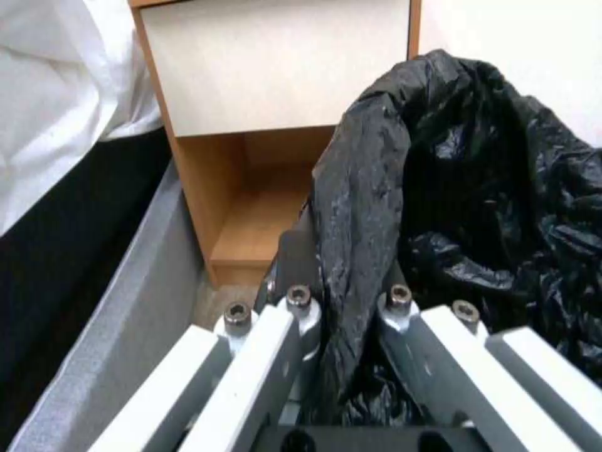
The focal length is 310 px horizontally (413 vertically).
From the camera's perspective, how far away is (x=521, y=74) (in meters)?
0.404

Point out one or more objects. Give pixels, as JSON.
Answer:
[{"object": "crinkled black bag", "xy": [476, 208]}]

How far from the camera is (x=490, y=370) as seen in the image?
0.068 metres

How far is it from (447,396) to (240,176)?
0.761 m

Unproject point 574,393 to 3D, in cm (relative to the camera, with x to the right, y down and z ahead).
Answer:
(5.8, 2.7, 6.4)

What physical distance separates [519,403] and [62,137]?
0.406m

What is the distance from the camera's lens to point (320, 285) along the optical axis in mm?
102

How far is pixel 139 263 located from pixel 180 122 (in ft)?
0.591

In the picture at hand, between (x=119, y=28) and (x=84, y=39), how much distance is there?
0.661 feet

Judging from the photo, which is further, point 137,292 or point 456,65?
point 137,292

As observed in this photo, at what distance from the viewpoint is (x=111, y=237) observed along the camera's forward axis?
0.463m

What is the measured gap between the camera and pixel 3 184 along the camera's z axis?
0.283 m

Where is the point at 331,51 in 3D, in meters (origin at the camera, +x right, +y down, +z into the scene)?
(0.039, -0.172, 0.402)

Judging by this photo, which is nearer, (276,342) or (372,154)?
(276,342)

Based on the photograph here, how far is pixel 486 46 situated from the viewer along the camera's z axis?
391mm

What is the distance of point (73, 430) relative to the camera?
0.334 metres

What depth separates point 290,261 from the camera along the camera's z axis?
111mm

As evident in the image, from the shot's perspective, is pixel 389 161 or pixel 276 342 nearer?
pixel 276 342
